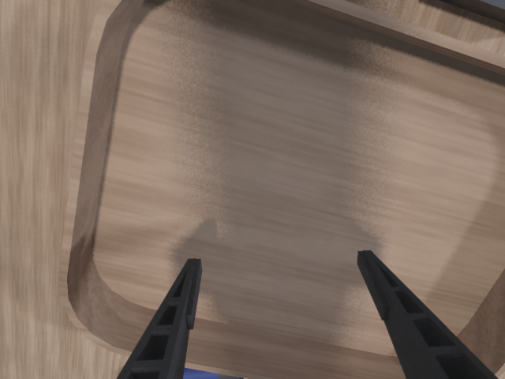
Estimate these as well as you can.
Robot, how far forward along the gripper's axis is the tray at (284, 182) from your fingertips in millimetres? ~61 millimetres
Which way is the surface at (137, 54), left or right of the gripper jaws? left
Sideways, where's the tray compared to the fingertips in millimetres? right by 8 millimetres
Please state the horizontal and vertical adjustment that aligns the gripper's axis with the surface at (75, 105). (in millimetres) left by 99 millimetres; up by 51 millimetres
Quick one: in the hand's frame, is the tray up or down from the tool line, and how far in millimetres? up by 8 millimetres
